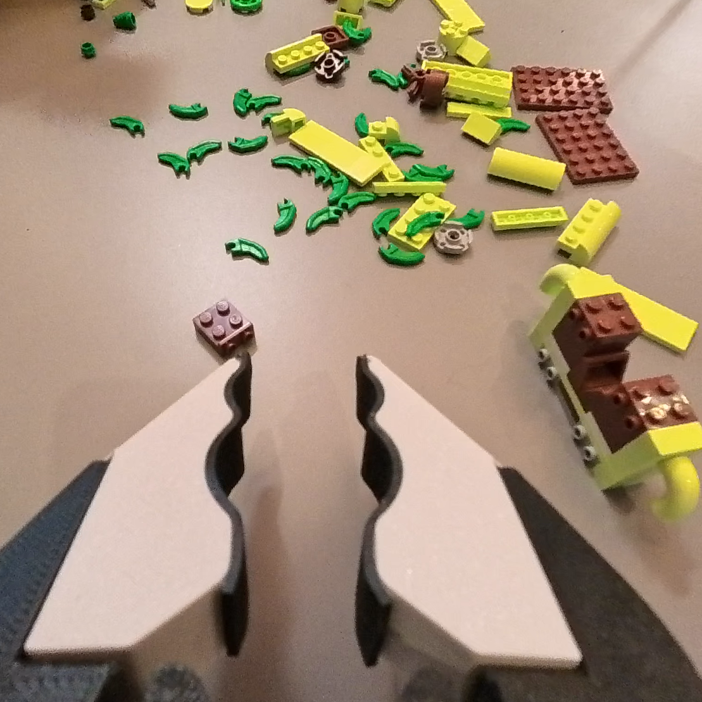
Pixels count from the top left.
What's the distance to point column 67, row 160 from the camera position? 10 inches from the camera.
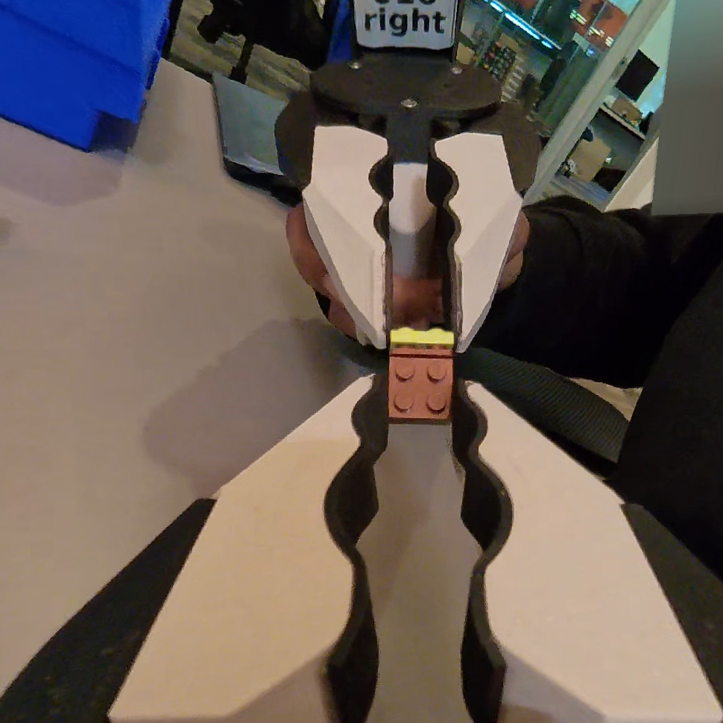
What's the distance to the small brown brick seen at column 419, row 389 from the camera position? 6 inches from the camera.
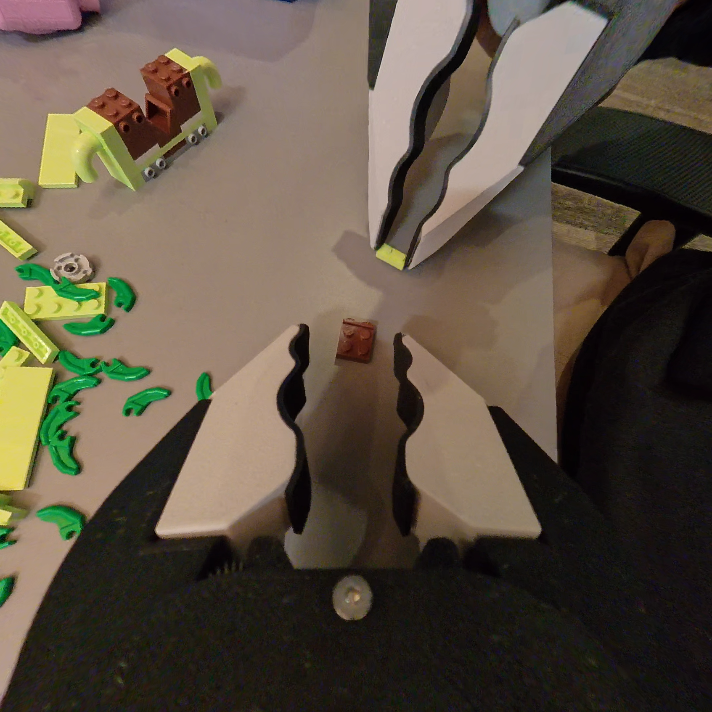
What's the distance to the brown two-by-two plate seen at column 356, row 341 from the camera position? 6 inches from the camera.
